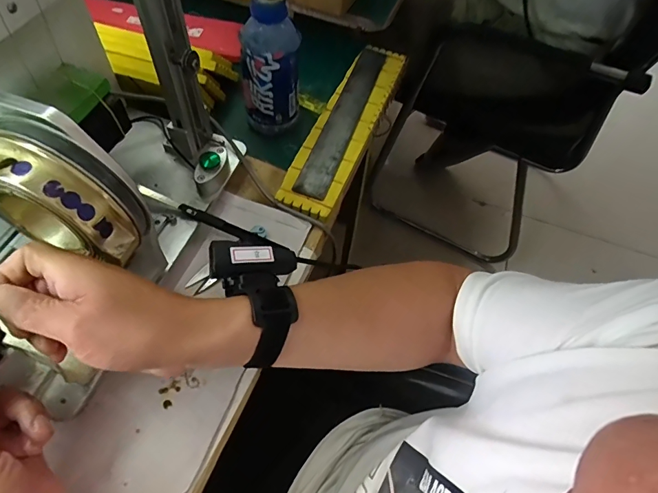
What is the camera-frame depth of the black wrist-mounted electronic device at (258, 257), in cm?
34.8
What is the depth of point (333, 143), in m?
0.567
